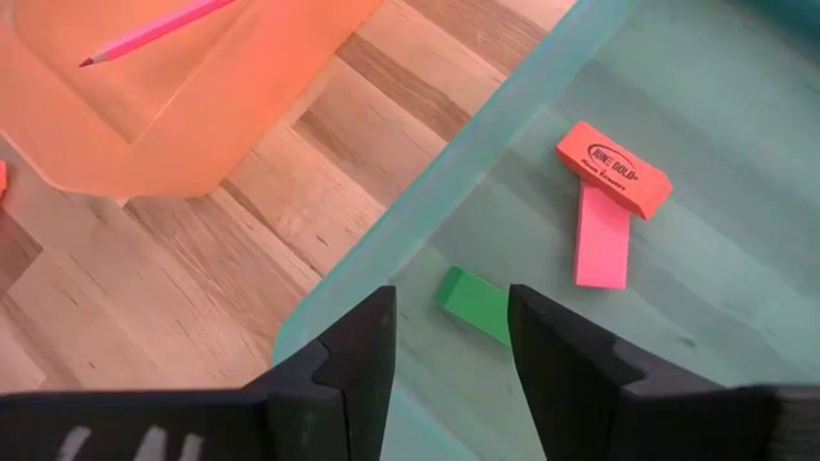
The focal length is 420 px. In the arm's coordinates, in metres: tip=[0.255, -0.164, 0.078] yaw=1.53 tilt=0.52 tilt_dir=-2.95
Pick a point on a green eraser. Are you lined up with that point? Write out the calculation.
Green eraser: pixel (468, 296)
Where the gripper would land: (463, 298)
Offset right in the image ≈ 0.002 m
Offset up in the image ≈ 0.001 m
Image right, in the arm's axes = (cos(yaw), sin(yaw)) = (cos(1.53), sin(1.53)) = (0.041, 0.999)
Image up, in the arm's axes = (-sin(yaw), cos(yaw)) = (-0.999, 0.041)
Move = offset right * image right + offset up * image up = 0.002 * (0.041, 0.999) + 0.001 * (-0.999, 0.041) = (-0.001, 0.002) m
New position = tip + move = (0.255, -0.164) + (-0.001, 0.002) = (0.254, -0.162) m
Distance to move = sqrt((-0.001)^2 + 0.002^2) = 0.002 m
Lined up (within 0.02 m)? 0.002 < 0.02, so yes
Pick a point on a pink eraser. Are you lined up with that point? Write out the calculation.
Pink eraser: pixel (602, 243)
Where the gripper would land: (463, 298)
Offset right in the image ≈ 0.061 m
Offset up in the image ≈ 0.025 m
Image right, in the arm's axes = (cos(yaw), sin(yaw)) = (cos(1.53), sin(1.53)) = (0.041, 0.999)
Image up, in the arm's axes = (-sin(yaw), cos(yaw)) = (-0.999, 0.041)
Move = offset right * image right + offset up * image up = 0.061 * (0.041, 0.999) + 0.025 * (-0.999, 0.041) = (-0.022, 0.062) m
New position = tip + move = (0.255, -0.164) + (-0.022, 0.062) = (0.233, -0.102) m
Distance to move = sqrt((-0.022)^2 + 0.062^2) = 0.066 m
Lined up (within 0.02 m)? 0.066 >= 0.02, so no
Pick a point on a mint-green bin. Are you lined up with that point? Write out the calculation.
Mint-green bin: pixel (687, 74)
Where the gripper would land: (463, 298)
Offset right in the image ≈ 0.106 m
Offset up in the image ≈ 0.104 m
Image right, in the arm's axes = (cos(yaw), sin(yaw)) = (cos(1.53), sin(1.53)) = (0.041, 0.999)
Image up, in the arm's axes = (-sin(yaw), cos(yaw)) = (-0.999, 0.041)
Move = offset right * image right + offset up * image up = 0.106 * (0.041, 0.999) + 0.104 * (-0.999, 0.041) = (-0.100, 0.110) m
New position = tip + move = (0.255, -0.164) + (-0.100, 0.110) = (0.155, -0.054) m
Distance to move = sqrt((-0.100)^2 + 0.110^2) = 0.149 m
Lined up (within 0.02 m)? 0.149 >= 0.02, so no
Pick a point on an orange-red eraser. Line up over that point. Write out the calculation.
Orange-red eraser: pixel (636, 185)
Where the gripper would land: (463, 298)
Offset right in the image ≈ 0.074 m
Offset up in the image ≈ 0.049 m
Image right, in the arm's axes = (cos(yaw), sin(yaw)) = (cos(1.53), sin(1.53)) = (0.041, 0.999)
Image up, in the arm's axes = (-sin(yaw), cos(yaw)) = (-0.999, 0.041)
Move = offset right * image right + offset up * image up = 0.074 * (0.041, 0.999) + 0.049 * (-0.999, 0.041) = (-0.046, 0.076) m
New position = tip + move = (0.255, -0.164) + (-0.046, 0.076) = (0.209, -0.088) m
Distance to move = sqrt((-0.046)^2 + 0.076^2) = 0.089 m
Already lined up (within 0.02 m)? 0.089 >= 0.02, so no
